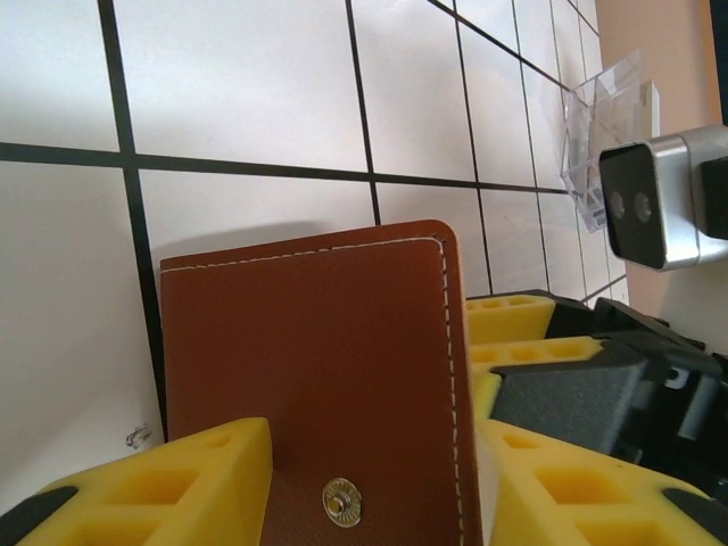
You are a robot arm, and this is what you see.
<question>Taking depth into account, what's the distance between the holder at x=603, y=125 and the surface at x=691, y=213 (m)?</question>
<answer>0.315 m</answer>
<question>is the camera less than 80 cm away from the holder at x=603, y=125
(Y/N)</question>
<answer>Y</answer>
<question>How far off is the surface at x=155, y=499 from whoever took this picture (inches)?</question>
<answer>2.8 in</answer>
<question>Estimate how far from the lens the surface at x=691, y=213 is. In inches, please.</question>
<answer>5.0 in</answer>
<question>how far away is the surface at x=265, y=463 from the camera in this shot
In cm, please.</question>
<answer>9.0 cm</answer>
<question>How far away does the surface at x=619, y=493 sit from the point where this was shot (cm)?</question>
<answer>6.4 cm</answer>
